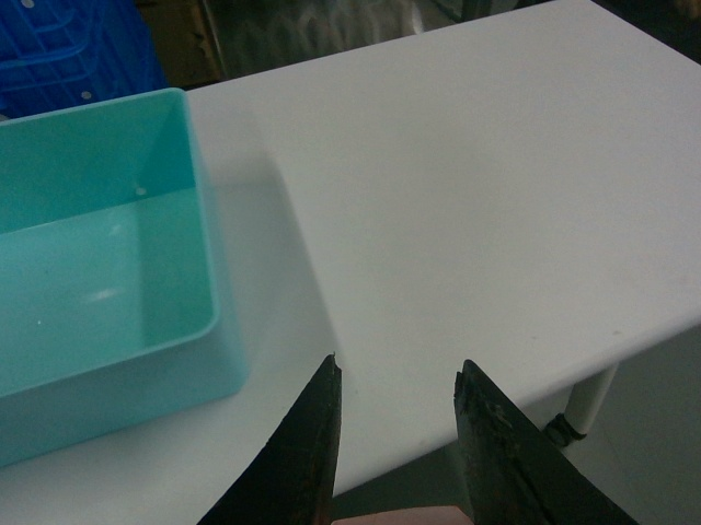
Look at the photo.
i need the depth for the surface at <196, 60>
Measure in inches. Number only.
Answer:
37.6
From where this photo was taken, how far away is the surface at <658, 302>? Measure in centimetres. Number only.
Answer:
33.4
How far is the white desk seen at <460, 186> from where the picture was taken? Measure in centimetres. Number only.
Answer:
41.9
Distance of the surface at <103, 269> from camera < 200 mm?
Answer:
no
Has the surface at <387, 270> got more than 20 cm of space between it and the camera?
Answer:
yes
